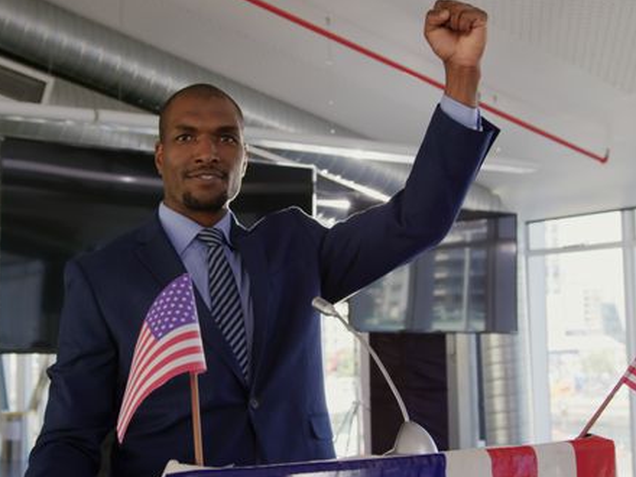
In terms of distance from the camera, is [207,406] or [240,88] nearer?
[207,406]

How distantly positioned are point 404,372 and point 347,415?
3.29ft

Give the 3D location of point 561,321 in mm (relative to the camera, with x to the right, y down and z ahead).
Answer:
(2588, 885, 10045)

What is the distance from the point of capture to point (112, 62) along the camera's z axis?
19.9 feet

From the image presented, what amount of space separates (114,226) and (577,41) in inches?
112

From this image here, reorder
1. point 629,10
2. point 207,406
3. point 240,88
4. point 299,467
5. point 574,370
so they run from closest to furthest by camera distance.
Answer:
point 299,467 < point 207,406 < point 629,10 < point 240,88 < point 574,370

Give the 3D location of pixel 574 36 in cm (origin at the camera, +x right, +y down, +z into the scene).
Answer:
(144, -114, 532)

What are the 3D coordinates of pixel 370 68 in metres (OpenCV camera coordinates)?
(0.37, -1.19, 6.54)

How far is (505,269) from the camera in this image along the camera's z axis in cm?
793

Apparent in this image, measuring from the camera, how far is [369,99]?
7.19m

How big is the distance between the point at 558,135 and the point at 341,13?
2.25 meters

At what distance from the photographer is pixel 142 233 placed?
1687mm

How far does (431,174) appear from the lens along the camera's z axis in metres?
1.55

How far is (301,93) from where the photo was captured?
7083 mm

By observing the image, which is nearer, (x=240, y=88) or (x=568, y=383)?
(x=240, y=88)

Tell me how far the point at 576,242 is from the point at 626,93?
145 inches

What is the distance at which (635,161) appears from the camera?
25.2 feet

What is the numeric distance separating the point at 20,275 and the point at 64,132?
169 centimetres

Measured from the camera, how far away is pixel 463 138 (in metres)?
1.52

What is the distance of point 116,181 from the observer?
5262 mm

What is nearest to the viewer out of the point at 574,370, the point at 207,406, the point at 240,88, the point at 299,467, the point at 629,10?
the point at 299,467

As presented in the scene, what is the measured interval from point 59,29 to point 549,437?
703 cm

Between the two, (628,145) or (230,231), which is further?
(628,145)
